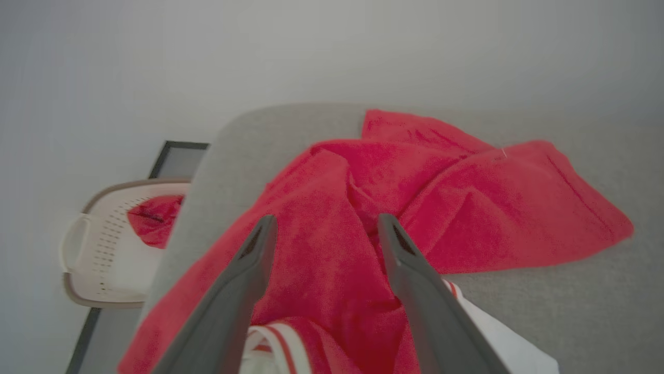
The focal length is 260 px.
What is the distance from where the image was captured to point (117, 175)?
0.574 metres

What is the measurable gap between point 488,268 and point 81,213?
0.698 metres

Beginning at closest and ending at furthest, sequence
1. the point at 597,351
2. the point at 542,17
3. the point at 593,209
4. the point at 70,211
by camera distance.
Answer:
the point at 597,351
the point at 593,209
the point at 542,17
the point at 70,211

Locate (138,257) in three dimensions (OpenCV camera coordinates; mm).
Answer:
(-402, 158, 525)

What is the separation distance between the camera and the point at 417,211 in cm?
21.1

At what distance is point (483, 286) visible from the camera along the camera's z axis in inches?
7.96

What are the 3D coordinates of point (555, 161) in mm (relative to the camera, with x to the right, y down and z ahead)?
(222, -20, 243)

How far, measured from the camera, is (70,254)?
0.483 metres

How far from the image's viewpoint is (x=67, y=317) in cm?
51.3

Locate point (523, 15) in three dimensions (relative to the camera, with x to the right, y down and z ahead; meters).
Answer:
(0.228, -0.197, 0.287)

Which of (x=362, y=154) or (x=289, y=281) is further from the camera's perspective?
(x=362, y=154)

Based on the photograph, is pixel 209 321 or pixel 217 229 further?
pixel 217 229

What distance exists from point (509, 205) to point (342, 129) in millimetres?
188

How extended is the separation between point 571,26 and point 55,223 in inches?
34.29

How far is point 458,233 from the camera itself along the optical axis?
0.211 metres

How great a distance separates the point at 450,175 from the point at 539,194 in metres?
0.084

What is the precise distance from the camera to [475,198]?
0.212 meters

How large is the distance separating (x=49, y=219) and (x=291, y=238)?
55.8 cm

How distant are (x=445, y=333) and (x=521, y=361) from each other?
172mm

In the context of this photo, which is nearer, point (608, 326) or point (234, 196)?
point (608, 326)

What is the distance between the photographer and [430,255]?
20.9 cm

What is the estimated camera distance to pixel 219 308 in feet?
0.216

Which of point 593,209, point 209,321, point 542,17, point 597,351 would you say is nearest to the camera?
point 209,321
